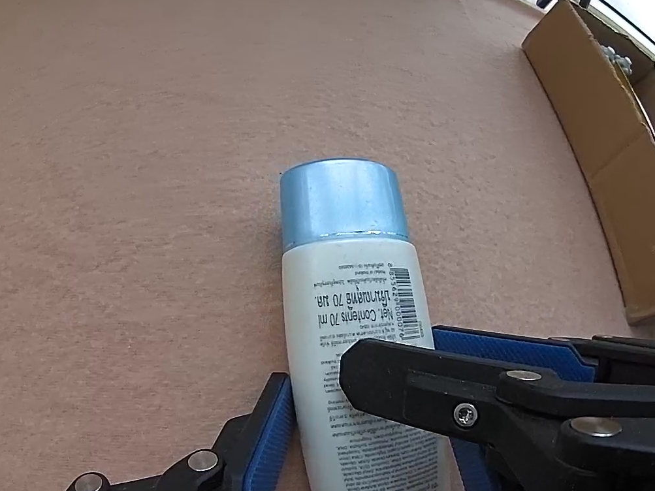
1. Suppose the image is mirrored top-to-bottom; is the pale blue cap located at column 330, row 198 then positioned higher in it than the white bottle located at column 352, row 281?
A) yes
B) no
B
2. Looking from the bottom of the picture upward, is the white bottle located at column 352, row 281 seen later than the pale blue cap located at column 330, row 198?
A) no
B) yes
A
